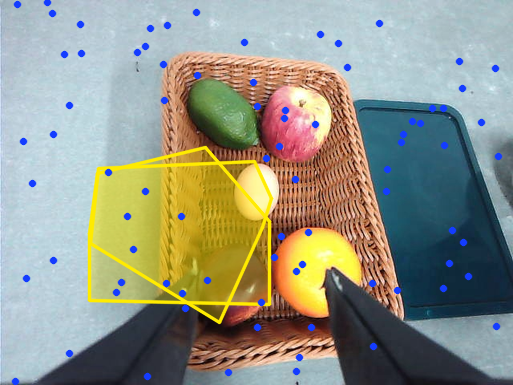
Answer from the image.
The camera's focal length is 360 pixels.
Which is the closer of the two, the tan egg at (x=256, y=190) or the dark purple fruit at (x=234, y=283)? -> Pretty sure it's the dark purple fruit.
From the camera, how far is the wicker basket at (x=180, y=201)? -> 316 mm, roughly.
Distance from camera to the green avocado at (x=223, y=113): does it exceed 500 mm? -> no
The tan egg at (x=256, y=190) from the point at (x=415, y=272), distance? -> Close to 196 mm.
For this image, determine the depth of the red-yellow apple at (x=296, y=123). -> Estimated at 350 mm.
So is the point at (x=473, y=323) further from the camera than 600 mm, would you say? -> no
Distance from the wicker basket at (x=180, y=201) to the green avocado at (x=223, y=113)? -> About 101 mm, straight-line.
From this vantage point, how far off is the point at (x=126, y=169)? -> The camera is 380 mm from the point at (x=126, y=169).
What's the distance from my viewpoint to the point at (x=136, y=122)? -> Close to 405 mm.
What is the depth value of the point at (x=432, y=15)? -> 596 mm or so.
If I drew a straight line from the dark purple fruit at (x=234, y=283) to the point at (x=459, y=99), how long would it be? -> About 433 mm, straight-line.
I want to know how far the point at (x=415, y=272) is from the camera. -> I'd estimate 392 mm.
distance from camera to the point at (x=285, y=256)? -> 311 mm from the camera.
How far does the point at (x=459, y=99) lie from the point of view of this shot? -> It's about 522 mm away.
